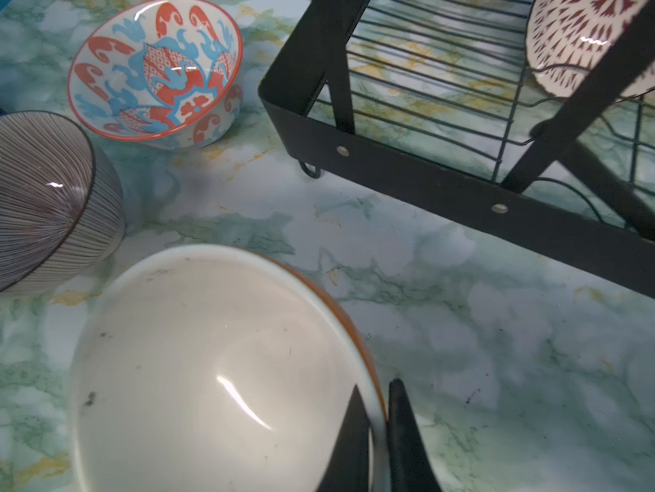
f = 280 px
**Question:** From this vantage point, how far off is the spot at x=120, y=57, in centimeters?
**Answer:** 24.5

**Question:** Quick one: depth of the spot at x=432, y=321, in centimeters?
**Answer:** 18.2

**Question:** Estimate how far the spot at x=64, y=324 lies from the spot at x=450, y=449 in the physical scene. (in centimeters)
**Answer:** 27.2

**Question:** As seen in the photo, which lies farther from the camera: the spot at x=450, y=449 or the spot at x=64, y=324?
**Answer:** spot at x=64, y=324

